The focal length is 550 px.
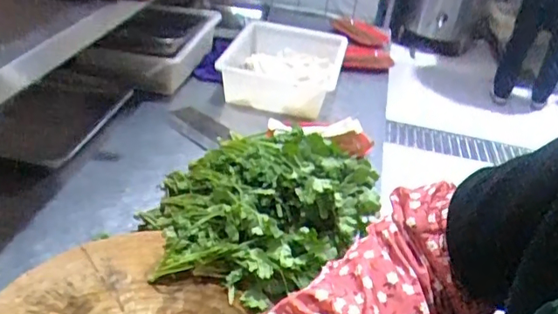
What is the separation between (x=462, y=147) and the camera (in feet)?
8.814

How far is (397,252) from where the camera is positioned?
0.420 m

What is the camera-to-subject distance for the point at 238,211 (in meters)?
0.696

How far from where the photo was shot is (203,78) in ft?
4.449

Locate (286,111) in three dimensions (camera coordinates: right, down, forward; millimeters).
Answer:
(17, -102, 1217)

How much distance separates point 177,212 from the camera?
2.532 feet

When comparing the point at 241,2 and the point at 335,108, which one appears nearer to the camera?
the point at 335,108

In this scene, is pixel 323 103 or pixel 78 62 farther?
pixel 323 103

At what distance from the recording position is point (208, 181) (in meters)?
0.759

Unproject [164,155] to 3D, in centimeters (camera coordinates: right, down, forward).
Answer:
(-21.6, -0.2, 103.5)

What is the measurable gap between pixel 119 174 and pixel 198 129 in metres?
0.219

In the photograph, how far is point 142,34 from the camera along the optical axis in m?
1.110

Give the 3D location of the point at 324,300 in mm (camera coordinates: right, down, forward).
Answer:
(31, 98, 375)

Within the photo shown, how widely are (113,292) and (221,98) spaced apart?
25.99 inches

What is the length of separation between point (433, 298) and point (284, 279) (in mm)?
273

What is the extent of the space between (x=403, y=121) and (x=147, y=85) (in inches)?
70.54

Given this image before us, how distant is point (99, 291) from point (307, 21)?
117.5 cm

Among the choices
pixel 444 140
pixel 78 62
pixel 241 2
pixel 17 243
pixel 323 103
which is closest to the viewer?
pixel 17 243

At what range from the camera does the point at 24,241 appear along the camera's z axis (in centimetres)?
80.0

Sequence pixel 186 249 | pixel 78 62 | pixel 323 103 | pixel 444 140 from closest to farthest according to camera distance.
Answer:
pixel 186 249, pixel 78 62, pixel 323 103, pixel 444 140

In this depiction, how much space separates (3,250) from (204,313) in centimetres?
34.0

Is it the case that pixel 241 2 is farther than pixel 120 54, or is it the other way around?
pixel 241 2

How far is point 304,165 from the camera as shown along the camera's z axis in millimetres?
755
